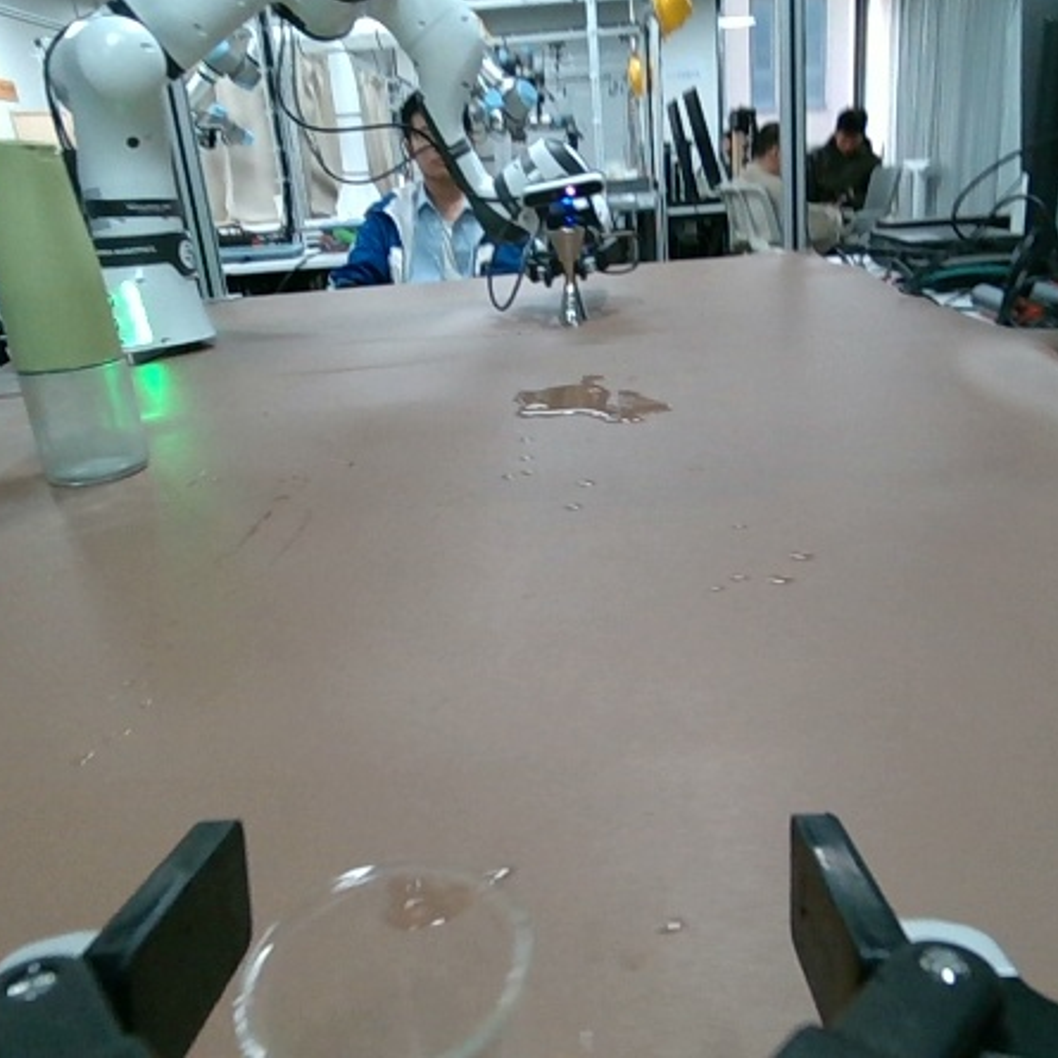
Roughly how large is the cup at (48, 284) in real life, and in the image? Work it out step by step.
Real size ~ 23.1 cm
Edge pixels: (10, 141), (102, 481)
Size in the image = sqrt((102 - 10)**2 + (481 - 141)**2) = 352 px
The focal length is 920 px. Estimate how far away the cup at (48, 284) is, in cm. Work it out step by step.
Distance from the camera = focal length * real size / size in the image = 920 * 23.1 / 352 = 60.4 cm
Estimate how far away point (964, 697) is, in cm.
32.7
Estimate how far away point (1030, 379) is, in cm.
73.3
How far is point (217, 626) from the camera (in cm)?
42.6
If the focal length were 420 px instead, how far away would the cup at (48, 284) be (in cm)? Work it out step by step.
Distance from the camera = focal length * real size / size in the image = 420 * 23.1 / 352 = 27.6 cm
